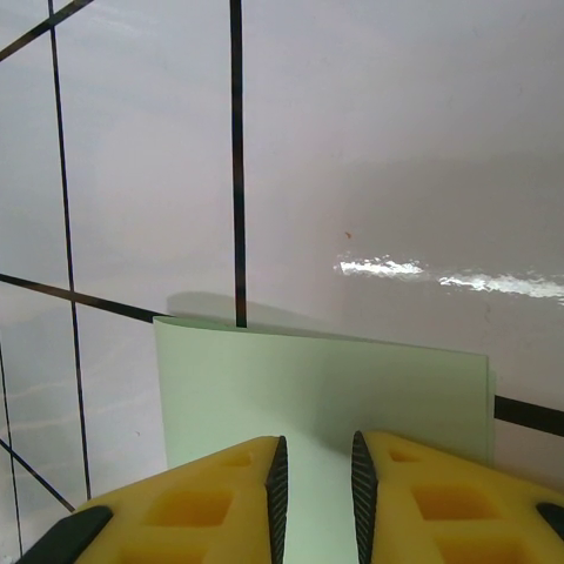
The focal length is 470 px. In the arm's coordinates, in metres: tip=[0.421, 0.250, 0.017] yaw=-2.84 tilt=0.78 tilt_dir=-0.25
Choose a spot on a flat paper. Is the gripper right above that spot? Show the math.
Flat paper: pixel (313, 375)
Going straight down, the gripper lands at: (343, 446)
Gap right in the image ≈ -0.008 m
Gap up in the image ≈ 0.014 m
Image right, in the arm's axes = (cos(yaw), sin(yaw)) = (cos(-2.84), sin(-2.84)) = (-0.955, -0.297)
Image up, in the arm's axes = (-sin(yaw), cos(yaw)) = (0.297, -0.955)
Move = gap right * image right + gap up * image up = -0.008 * (-0.955, -0.297) + 0.014 * (0.297, -0.955) = (0.012, -0.011) m
Goal = tip + move = (0.421, 0.250) + (0.012, -0.011) = (0.433, 0.239) m
Length of the move = sqrt(0.012^2 + (-0.011)^2) = 0.016 m
Lined up (within 0.02 m)? 0.016 < 0.02, so yes
